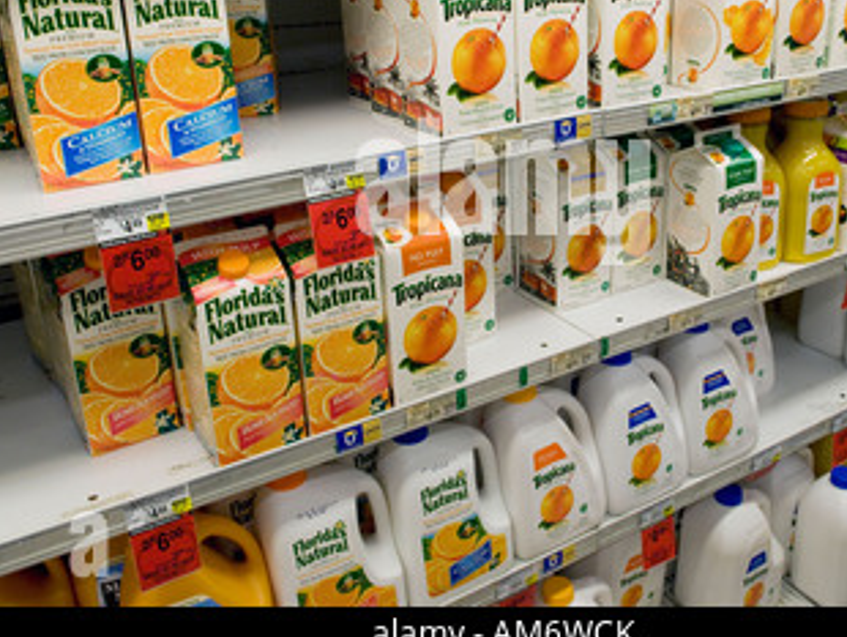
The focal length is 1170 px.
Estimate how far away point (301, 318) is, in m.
1.236
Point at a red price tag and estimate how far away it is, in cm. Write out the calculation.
Pixel: (165, 550)
Edges: (140, 575), (192, 526)
Size in the image = √((192 - 140)² + (575 - 526)²) = 71 px
True size ≈ 7.4 cm
Distance = focal length × true size / size in the image = 1170 × 7.4 / 71 = 121.9 cm
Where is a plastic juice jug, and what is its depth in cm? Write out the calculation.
Pixel: (443, 509)
Edges: (435, 425), (454, 594)
Size in the image = √((454 - 435)² + (594 - 425)²) = 170 px
True size ≈ 20.5 cm
Distance = focal length × true size / size in the image = 1170 × 20.5 / 170 = 141.1 cm
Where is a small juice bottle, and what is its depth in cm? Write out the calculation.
Pixel: (810, 184)
Edges: (807, 102), (812, 261)
Size in the image = √((812 - 807)² + (261 - 102)²) = 159 px
True size ≈ 22.5 cm
Distance = focal length × true size / size in the image = 1170 × 22.5 / 159 = 165.6 cm
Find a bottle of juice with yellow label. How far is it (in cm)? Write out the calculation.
Pixel: (769, 187)
Edges: (755, 110), (777, 263)
Size in the image = √((777 - 755)² + (263 - 110)²) = 155 px
True size ≈ 21.2 cm
Distance = focal length × true size / size in the image = 1170 × 21.2 / 155 = 160.0 cm
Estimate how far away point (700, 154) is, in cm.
152.8
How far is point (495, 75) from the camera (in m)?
1.314
